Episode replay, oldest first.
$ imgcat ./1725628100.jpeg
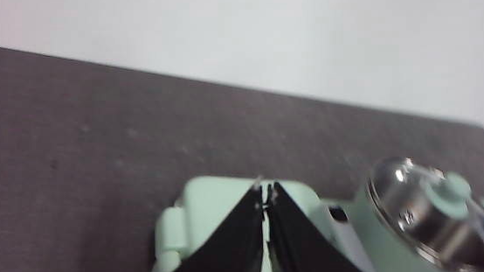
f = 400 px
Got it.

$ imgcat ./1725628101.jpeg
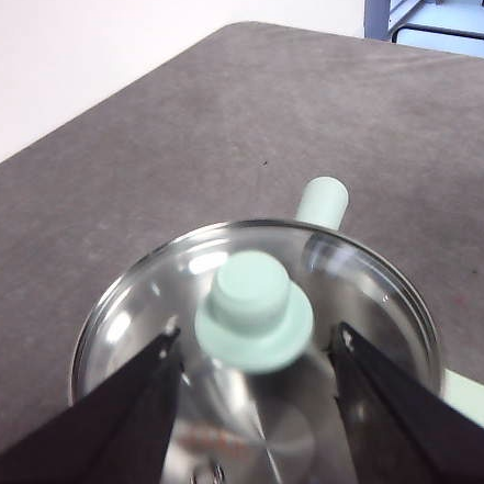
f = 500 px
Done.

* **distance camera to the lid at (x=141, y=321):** 251 mm.
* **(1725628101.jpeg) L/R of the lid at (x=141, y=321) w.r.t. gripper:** Left.
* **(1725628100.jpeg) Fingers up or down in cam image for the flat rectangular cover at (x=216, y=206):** Down.
